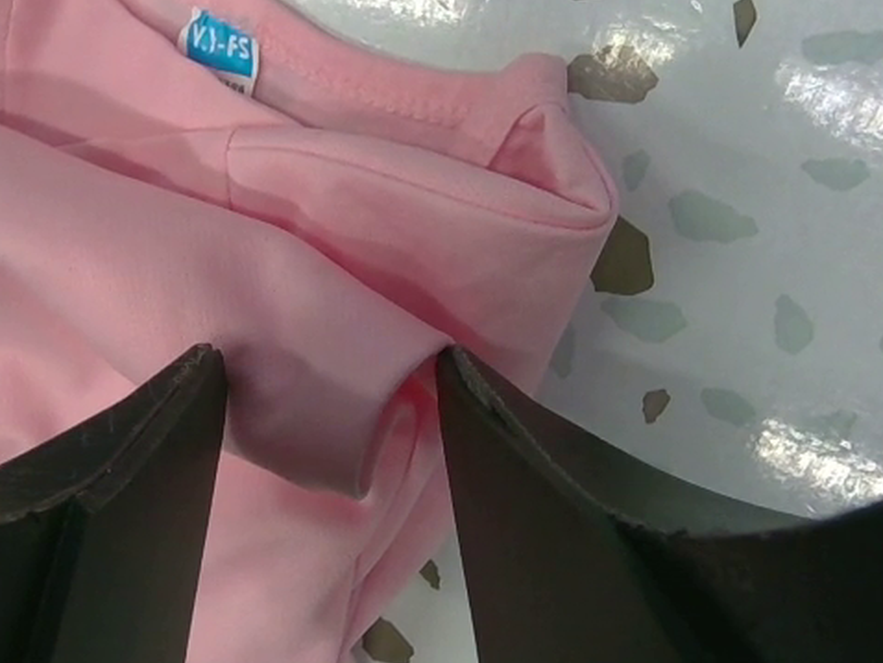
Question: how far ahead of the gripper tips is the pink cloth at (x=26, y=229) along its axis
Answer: Something like 3.3 centimetres.

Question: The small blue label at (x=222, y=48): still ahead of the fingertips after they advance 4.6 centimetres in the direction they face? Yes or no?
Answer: yes

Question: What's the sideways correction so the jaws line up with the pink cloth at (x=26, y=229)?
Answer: Roughly 7.0 centimetres left for the pink cloth at (x=26, y=229).

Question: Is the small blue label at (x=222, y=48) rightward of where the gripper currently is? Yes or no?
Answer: no

